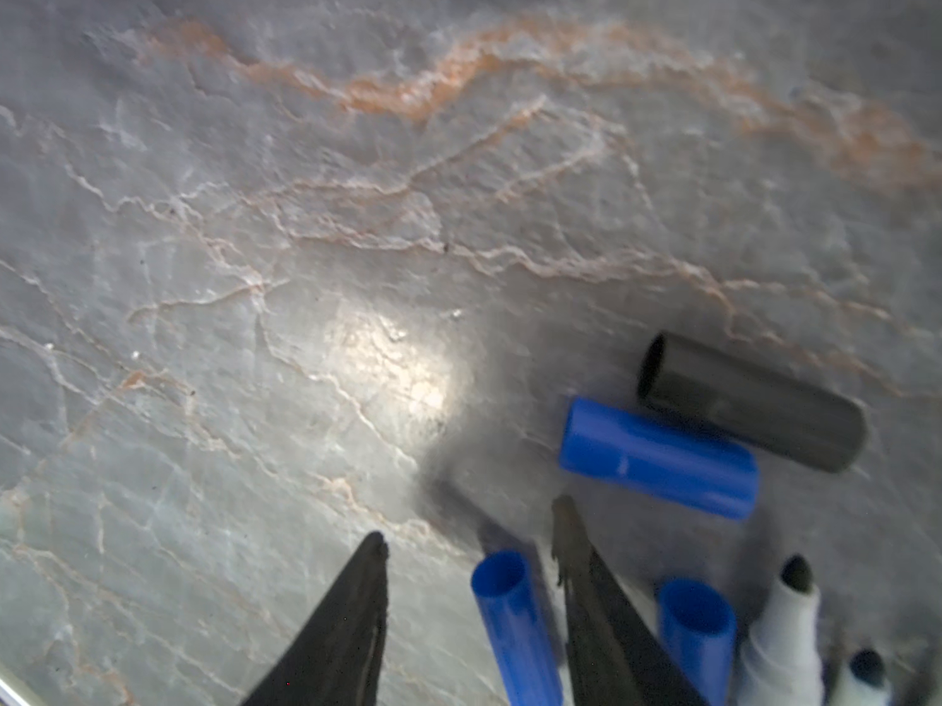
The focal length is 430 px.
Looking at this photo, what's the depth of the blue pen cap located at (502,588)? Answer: 3.9 inches
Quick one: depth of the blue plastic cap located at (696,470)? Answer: 3.0 inches
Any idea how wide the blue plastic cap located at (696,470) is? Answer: 0.5 inches
